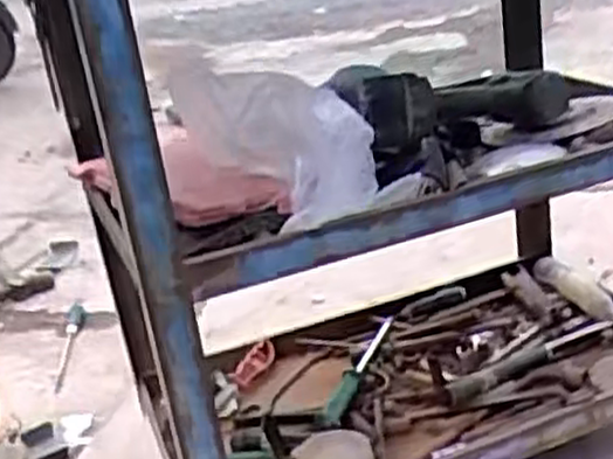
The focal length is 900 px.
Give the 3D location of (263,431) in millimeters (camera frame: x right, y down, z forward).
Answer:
(-49, 239, 1061)

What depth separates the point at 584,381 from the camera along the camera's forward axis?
104.0 centimetres

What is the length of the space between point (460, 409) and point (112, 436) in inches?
22.50

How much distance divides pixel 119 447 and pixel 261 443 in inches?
14.64

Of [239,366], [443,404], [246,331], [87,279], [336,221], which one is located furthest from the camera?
[87,279]

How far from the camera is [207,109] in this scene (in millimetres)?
852

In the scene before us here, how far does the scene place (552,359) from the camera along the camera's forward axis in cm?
114.0

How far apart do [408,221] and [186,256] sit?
0.205 metres

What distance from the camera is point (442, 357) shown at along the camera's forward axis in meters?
1.178

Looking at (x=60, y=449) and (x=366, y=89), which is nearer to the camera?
(x=366, y=89)

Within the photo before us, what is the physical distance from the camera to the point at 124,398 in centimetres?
142.0

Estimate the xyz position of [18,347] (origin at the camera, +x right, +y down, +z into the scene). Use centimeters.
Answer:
(-51.2, 21.2, 164.1)

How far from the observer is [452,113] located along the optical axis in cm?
95.5

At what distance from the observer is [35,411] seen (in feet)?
4.822

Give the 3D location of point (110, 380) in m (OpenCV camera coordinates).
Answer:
(-0.312, 0.243, 1.463)

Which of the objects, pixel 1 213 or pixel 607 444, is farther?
pixel 1 213

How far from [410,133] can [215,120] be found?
19.4cm

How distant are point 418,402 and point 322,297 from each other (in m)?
0.504

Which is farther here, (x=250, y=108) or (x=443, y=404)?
(x=443, y=404)

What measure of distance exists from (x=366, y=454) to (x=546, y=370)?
285mm

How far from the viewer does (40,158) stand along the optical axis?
2507 mm

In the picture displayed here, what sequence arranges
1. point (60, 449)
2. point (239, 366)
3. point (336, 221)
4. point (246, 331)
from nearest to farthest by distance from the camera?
point (336, 221), point (239, 366), point (60, 449), point (246, 331)

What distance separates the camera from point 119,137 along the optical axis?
0.742 metres
